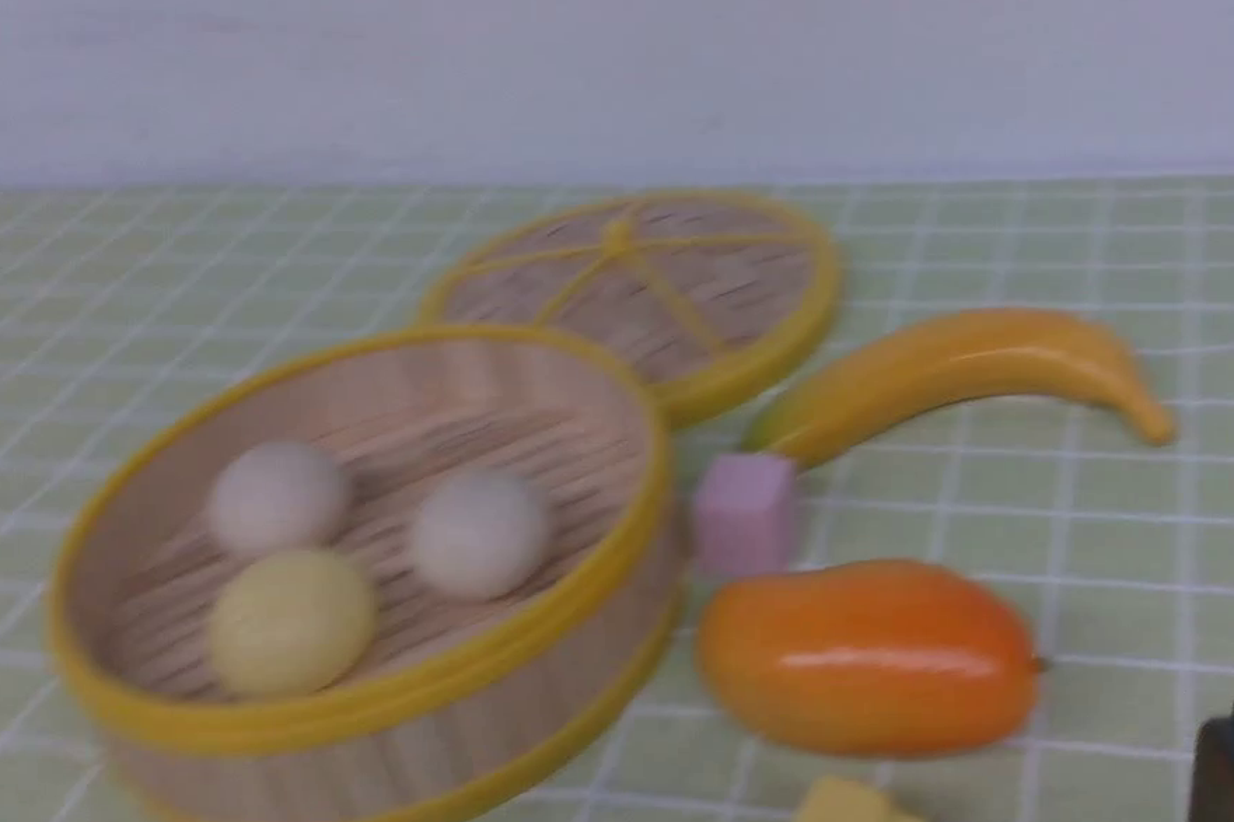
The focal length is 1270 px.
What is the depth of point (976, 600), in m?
0.408
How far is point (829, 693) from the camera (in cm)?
40.1
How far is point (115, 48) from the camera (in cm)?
83.2
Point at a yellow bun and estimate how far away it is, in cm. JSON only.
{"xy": [293, 616], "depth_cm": 43.0}
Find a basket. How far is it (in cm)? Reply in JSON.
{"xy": [318, 777], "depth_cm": 40.0}
